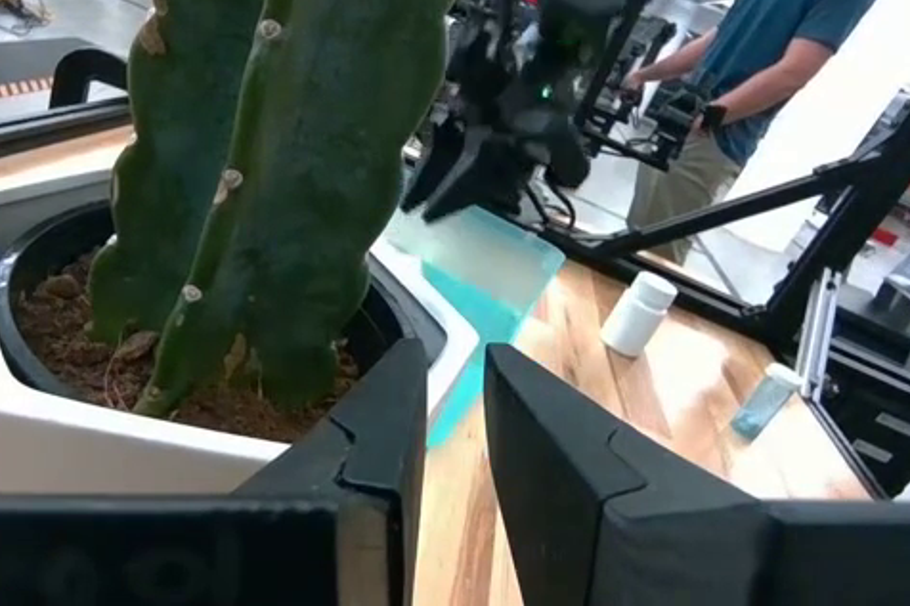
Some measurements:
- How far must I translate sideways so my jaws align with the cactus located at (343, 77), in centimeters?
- Should be 2.4 cm to the left.
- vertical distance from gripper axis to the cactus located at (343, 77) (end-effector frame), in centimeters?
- Estimate: 4.8 cm up.
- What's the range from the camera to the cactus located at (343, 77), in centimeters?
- 13.5 cm or so.
